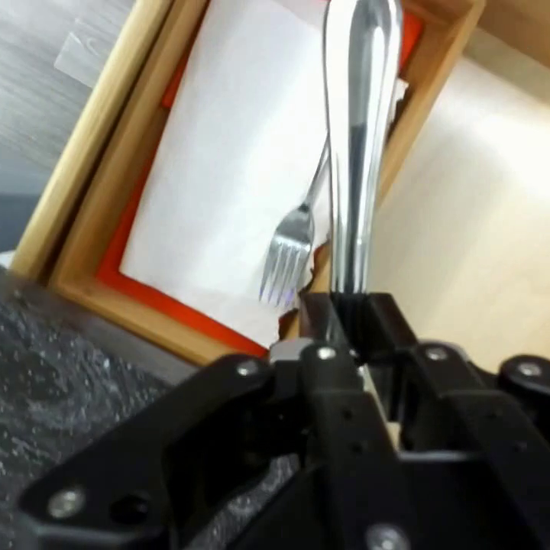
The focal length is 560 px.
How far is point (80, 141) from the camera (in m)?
0.303
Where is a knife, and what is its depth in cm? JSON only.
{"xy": [364, 153], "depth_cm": 16.7}
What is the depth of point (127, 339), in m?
0.274
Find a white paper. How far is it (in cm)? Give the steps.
Location: (215, 192)
Edge pixels: (160, 141), (312, 178)
Span in the image = √((312 − 160)² + (178 − 141)²) = 156 px
Real span ≈ 10.0 cm
Depth = focal length × real span / span in the image = 560 × 10.0 / 156 = 35.9 cm
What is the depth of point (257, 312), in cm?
37.9
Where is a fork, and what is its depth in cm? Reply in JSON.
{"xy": [292, 237], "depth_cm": 37.0}
